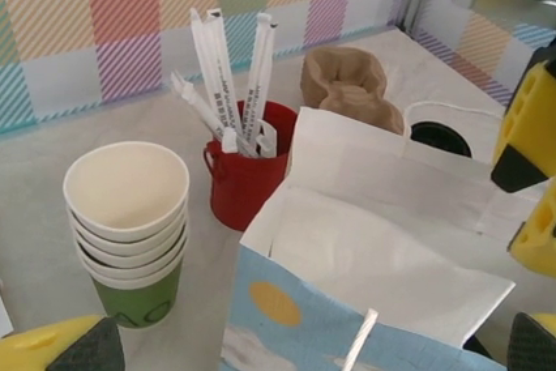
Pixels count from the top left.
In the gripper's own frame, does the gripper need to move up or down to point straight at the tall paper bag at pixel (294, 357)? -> down
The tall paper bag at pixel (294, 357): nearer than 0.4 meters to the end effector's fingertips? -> yes
